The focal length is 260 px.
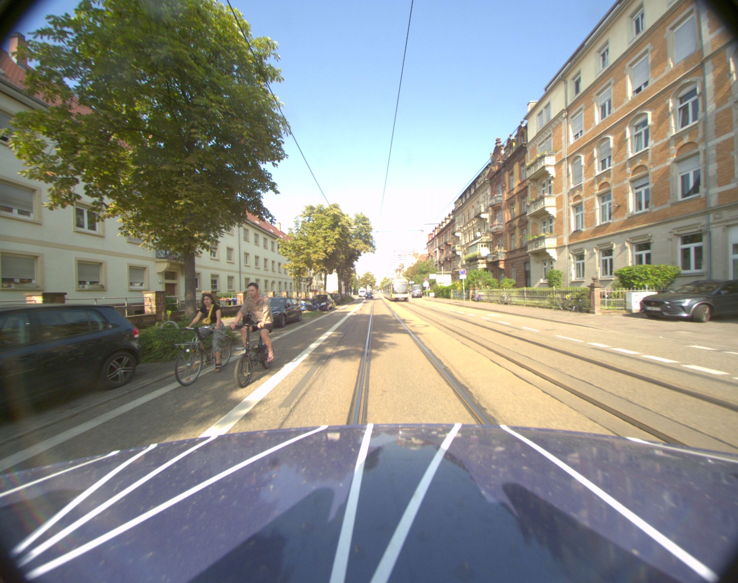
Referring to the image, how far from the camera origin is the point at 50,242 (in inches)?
480

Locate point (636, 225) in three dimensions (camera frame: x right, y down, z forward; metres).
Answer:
(17.00, -4.43, 16.58)

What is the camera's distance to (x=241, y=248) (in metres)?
29.5

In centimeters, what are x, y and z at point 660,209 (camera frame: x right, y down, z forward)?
(1698, -492, 1514)

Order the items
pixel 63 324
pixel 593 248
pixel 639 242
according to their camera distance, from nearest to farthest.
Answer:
pixel 63 324 < pixel 639 242 < pixel 593 248

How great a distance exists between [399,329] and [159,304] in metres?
10.2

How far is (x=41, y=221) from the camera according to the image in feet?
38.8

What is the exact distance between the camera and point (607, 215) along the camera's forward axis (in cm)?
1893

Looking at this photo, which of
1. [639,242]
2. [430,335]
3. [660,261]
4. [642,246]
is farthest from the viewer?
[642,246]

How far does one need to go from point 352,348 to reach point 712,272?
18.4 m

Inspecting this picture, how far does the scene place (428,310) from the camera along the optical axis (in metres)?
19.9

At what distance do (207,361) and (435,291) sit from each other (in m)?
42.6

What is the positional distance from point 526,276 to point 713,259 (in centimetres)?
1657

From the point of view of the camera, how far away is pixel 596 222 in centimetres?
1960

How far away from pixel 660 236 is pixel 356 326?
61.0 feet

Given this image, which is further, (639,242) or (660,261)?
(639,242)

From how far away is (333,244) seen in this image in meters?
26.8

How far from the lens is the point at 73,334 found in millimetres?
4095

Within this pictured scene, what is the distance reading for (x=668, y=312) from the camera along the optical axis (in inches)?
389

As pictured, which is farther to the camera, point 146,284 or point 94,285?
point 146,284

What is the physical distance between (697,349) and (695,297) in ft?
16.0

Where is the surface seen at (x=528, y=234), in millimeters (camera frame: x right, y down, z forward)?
(16051, -6100, 26328)

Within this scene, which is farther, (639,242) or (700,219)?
(639,242)
